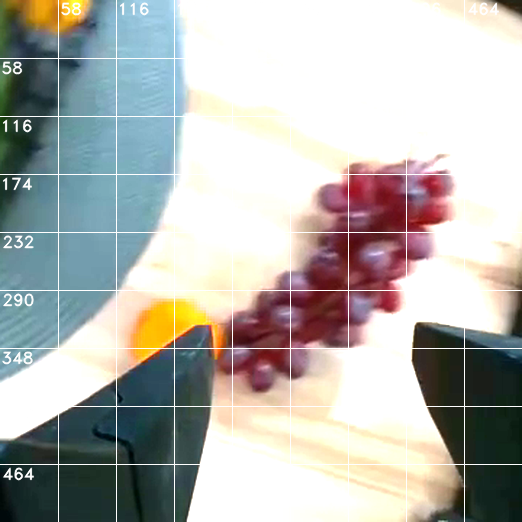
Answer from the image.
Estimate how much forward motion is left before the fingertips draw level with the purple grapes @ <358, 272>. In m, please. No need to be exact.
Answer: 0.13 metres
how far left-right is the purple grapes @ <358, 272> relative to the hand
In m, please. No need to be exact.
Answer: 0.03 metres right
